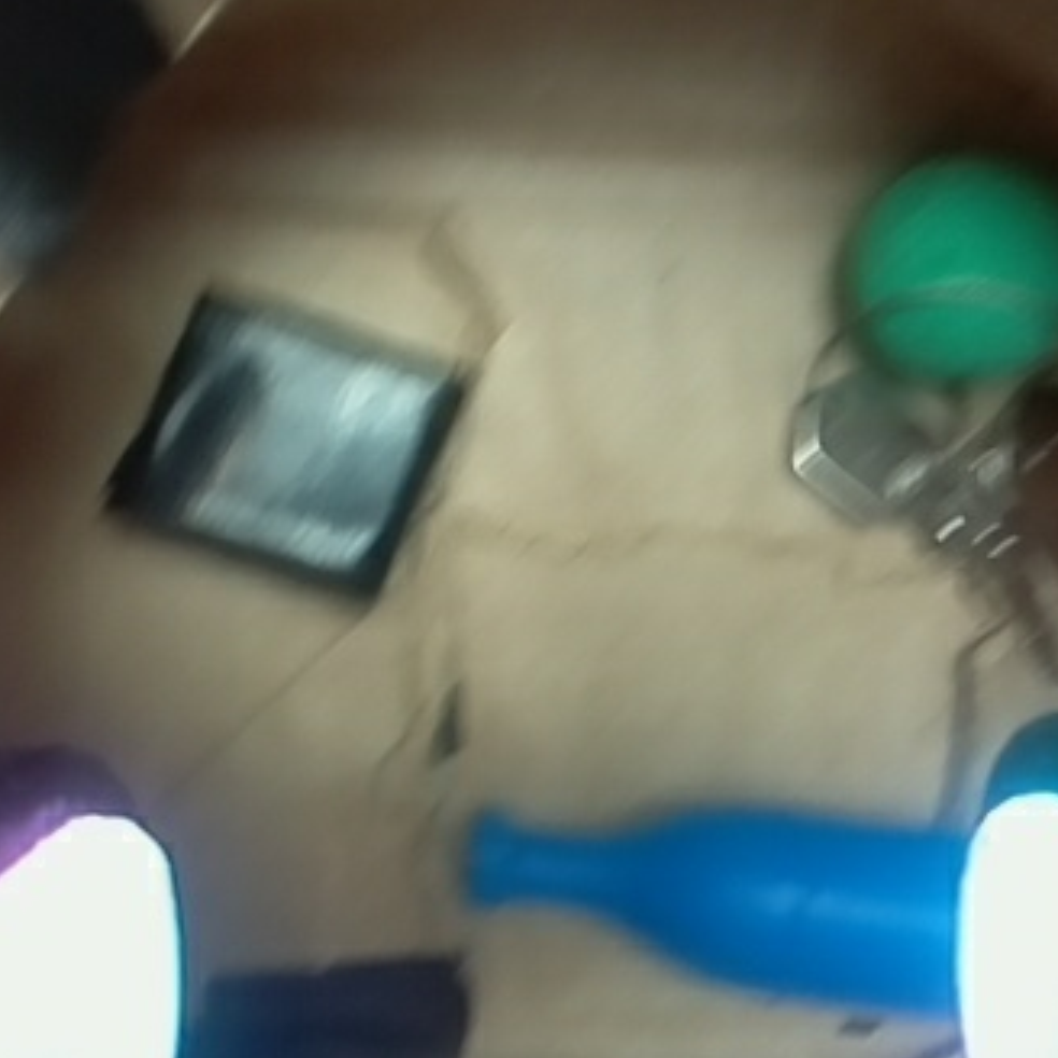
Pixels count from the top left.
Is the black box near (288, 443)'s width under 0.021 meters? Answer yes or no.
no
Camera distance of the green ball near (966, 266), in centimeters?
~17.6 centimeters
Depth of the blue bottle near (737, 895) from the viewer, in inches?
~7.0 inches
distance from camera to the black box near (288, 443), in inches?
~6.8 inches
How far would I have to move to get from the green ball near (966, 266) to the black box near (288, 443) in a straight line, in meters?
~0.116 meters
